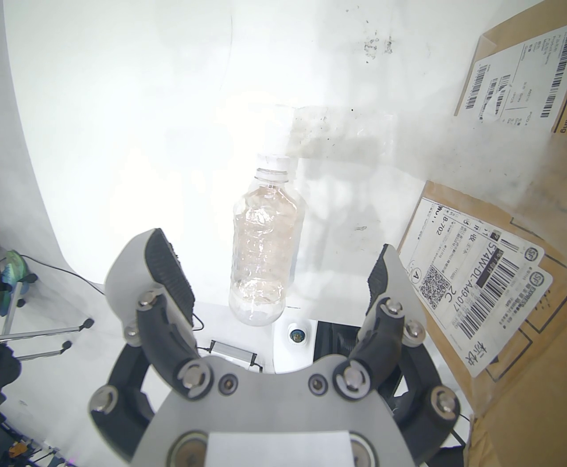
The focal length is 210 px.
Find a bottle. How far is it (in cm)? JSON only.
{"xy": [266, 213], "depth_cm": 18.7}
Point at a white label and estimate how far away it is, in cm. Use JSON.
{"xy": [477, 277], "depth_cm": 13.3}
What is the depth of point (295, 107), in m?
0.195
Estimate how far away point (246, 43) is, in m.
0.178
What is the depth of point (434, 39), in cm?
15.9
